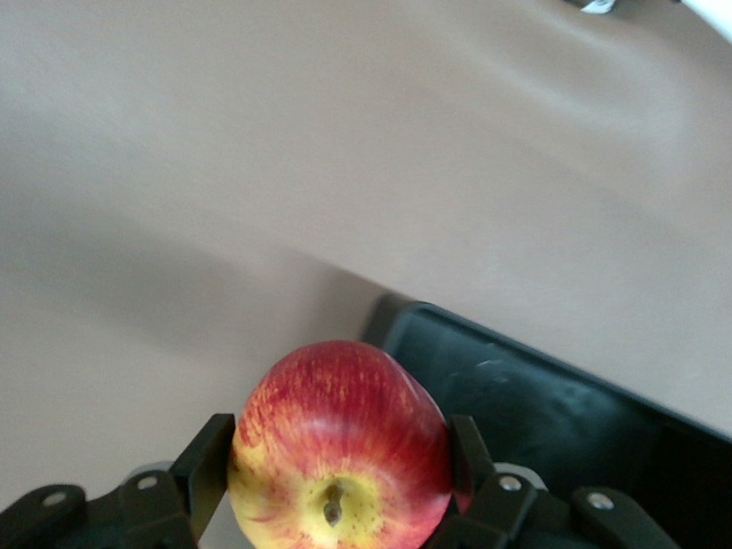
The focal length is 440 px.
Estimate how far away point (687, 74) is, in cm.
37.0
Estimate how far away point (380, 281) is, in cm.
34.8
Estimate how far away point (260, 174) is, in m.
0.32
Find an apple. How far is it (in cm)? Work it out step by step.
Location: (339, 462)
Edges: (232, 444), (447, 444)
Size in the image = 447 - 232 = 215 px
Actual size ≈ 6.7 cm
Distance from the camera = focal length * actual size / size in the image = 440 * 6.7 / 215 = 13.7 cm
